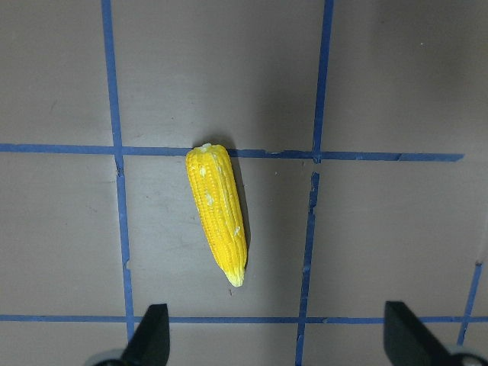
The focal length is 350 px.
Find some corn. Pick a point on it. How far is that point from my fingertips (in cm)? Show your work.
Where the fingertips would meet: at (273, 311), depth ≈ 16.0 cm
Corn: at (209, 168), depth ≈ 37.8 cm
Forward = object depth - fingertip depth = 37.8 - 16.0 = 21.8 cm
Right of the fingertips ≈ -5.2 cm
Down from the fingertips ≈ -7.5 cm
Straight-line distance = √(forward² + right² + down²) = √(21.8² + (-5.2)² + (-7.5)²) = 23.6 cm
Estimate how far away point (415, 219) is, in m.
0.454
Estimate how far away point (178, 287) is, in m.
0.471
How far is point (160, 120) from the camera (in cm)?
40.7
